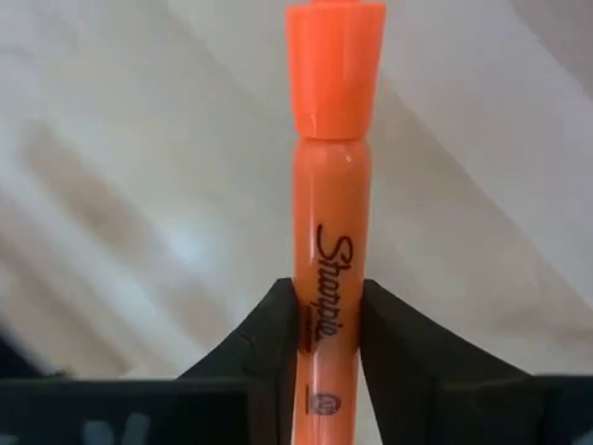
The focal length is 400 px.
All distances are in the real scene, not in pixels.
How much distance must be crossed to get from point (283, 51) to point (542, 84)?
9.2cm

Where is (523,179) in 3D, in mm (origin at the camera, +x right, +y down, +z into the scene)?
(83, -15, 147)

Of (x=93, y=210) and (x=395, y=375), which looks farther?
(x=93, y=210)

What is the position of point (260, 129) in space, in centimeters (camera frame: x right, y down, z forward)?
(-1.6, -4.0, 17.1)

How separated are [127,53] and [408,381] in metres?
0.176

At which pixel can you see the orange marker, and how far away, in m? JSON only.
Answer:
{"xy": [332, 186], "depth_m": 0.080}

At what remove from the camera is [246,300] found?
210 millimetres

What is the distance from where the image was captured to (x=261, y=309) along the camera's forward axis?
0.279 ft

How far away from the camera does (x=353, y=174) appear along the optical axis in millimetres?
80

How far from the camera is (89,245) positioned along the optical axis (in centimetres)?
23.0

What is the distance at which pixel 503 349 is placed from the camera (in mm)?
175

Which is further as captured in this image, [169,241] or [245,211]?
[169,241]

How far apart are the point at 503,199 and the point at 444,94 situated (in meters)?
0.045

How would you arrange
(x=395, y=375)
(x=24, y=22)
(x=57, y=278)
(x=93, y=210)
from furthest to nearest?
1. (x=57, y=278)
2. (x=93, y=210)
3. (x=24, y=22)
4. (x=395, y=375)

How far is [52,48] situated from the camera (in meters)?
0.187

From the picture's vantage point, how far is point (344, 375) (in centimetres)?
9.3

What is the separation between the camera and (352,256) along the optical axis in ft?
0.278

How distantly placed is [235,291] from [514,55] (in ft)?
0.518
